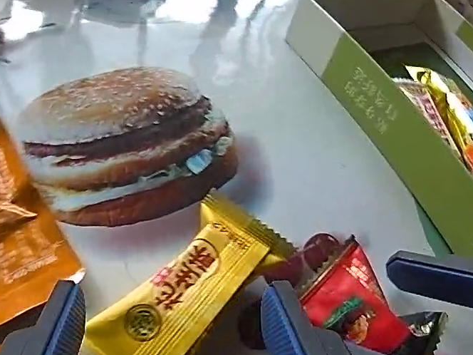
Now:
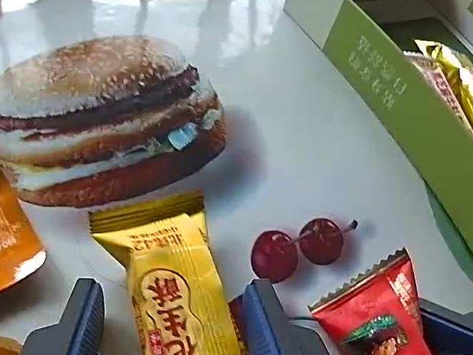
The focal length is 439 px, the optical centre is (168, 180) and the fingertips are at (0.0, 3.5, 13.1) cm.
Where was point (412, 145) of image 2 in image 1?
[403, 166]
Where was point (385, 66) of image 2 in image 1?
[379, 95]
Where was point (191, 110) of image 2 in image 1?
[205, 137]
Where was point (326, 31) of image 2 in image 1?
[325, 62]
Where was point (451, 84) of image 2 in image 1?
[439, 108]
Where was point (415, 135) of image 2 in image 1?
[406, 156]
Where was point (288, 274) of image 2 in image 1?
[296, 283]
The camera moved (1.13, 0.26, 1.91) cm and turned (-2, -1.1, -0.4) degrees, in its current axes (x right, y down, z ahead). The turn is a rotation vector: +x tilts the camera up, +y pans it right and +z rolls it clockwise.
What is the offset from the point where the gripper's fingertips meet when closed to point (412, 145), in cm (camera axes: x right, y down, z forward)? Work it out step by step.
Same point in image 1: (403, 166)
Lens distortion: too large to triangulate
Depth by eye ~ 17.5 cm
Right of the camera ~ 11.0 cm
Down from the camera ~ -1.6 cm
From the fingertips = (right, down, depth) - fingertips = (11.0, -1.6, 17.5) - (0.0, 3.5, 13.1) = (11.0, -5.1, 4.4) cm
Between the fingers? no
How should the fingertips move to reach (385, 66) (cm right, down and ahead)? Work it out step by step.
Same point in image 1: (379, 95)
Lens distortion: too large to triangulate
Depth by eye ~ 17.5 cm
Right of the camera ~ 9.7 cm
Down from the camera ~ -5.1 cm
From the fingertips = (right, down, depth) - fingertips = (9.7, -5.1, 17.5) - (0.0, 3.5, 13.1) = (9.7, -8.6, 4.4) cm
Between the fingers? no
